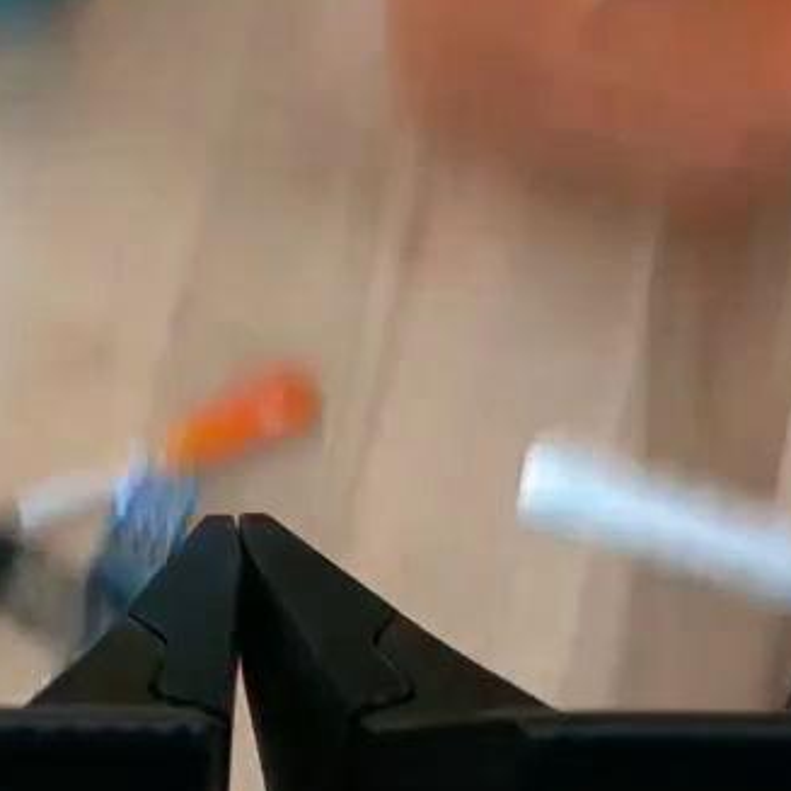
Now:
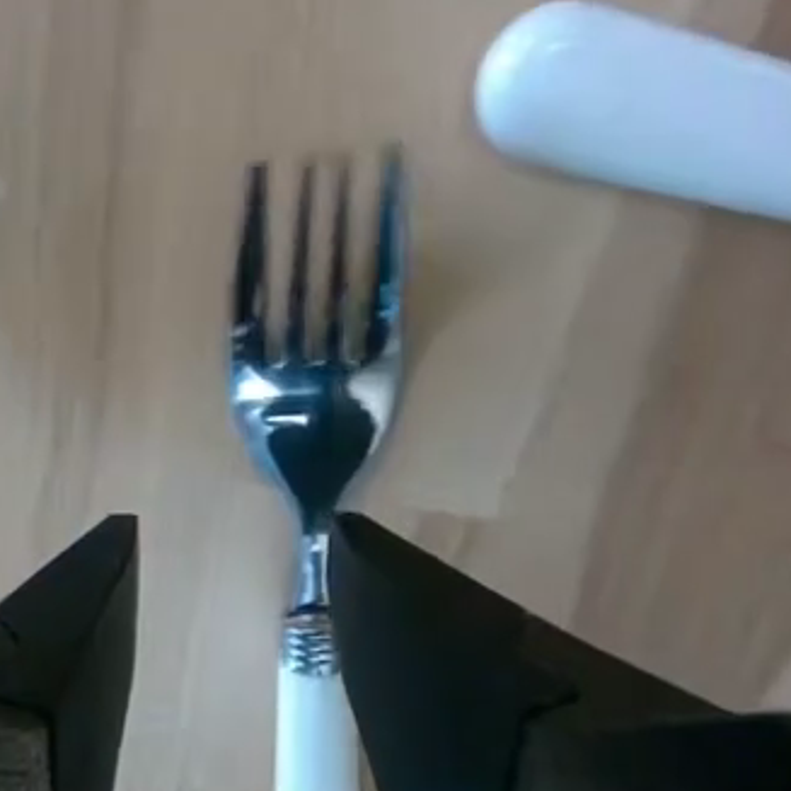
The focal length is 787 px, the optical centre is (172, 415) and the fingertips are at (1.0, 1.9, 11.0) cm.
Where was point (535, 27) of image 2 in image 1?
[540, 454]
